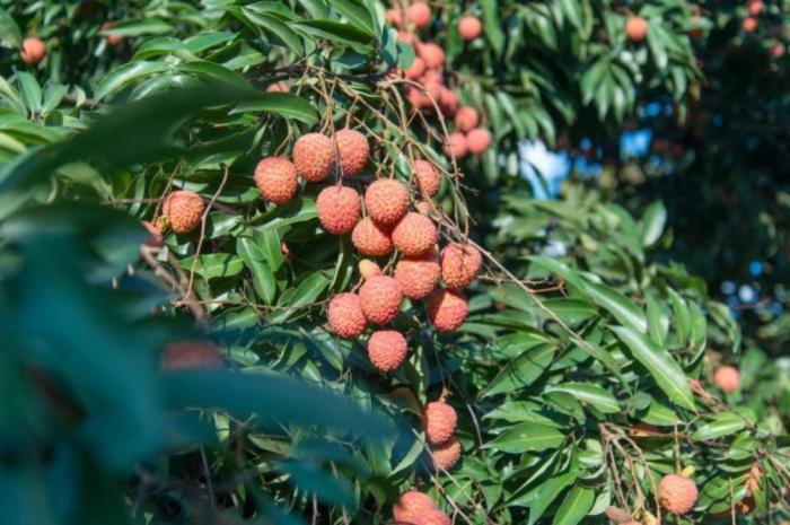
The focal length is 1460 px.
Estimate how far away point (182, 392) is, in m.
0.668
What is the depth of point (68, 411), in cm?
69.2
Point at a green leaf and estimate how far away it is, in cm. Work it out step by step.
Location: (658, 366)
Edge pixels: (621, 326), (694, 409)
Size in pixels = √((694 − 621)² + (409 − 326)²) = 111 px
Physical size ≈ 9.5 cm
Depth = focal length × physical size / size in pixels = 1460 × 9.5 / 111 = 125.0 cm
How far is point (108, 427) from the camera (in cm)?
64.0
